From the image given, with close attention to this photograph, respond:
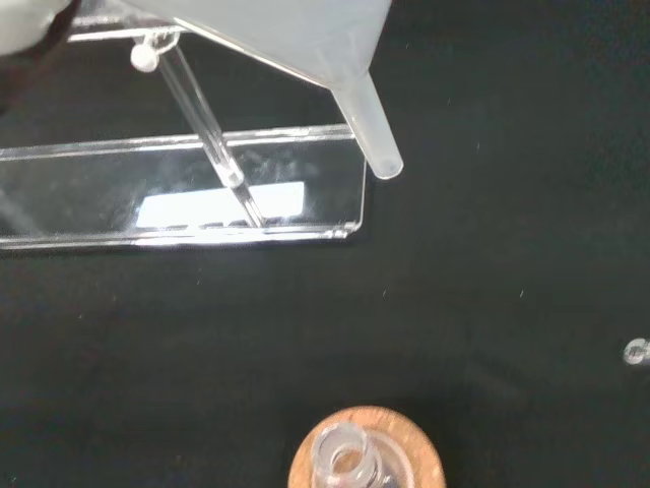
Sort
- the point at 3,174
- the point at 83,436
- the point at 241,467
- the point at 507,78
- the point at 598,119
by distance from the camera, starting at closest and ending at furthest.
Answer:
the point at 241,467 → the point at 83,436 → the point at 598,119 → the point at 507,78 → the point at 3,174

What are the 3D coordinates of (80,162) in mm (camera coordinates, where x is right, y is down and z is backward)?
(-203, -68, -513)

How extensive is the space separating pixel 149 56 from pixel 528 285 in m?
0.253

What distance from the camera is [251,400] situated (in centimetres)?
37.4

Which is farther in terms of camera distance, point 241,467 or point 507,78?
point 507,78

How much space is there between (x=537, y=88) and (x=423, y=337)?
0.212 meters

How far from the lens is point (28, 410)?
0.402 meters

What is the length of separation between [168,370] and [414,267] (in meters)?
0.170

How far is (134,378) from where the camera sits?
1.306 feet

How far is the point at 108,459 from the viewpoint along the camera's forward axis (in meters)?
0.373

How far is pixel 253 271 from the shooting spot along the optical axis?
422 millimetres

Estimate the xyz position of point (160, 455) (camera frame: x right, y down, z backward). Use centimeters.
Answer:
(-9.8, 12.4, -36.7)

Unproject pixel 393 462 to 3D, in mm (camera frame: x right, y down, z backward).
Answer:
(32, 104, -300)

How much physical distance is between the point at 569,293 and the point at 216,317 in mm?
220

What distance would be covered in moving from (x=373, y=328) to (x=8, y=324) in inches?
10.22

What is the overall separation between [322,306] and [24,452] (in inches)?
8.04

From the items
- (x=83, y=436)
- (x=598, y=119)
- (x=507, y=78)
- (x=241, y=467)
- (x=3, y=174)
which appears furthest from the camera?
(x=3, y=174)

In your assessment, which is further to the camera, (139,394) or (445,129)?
(445,129)

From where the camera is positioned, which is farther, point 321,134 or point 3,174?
point 3,174

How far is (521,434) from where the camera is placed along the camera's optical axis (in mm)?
332

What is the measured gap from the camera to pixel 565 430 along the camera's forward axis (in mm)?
329

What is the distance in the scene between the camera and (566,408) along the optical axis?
1.100 feet

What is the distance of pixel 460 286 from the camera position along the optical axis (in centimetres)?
38.5
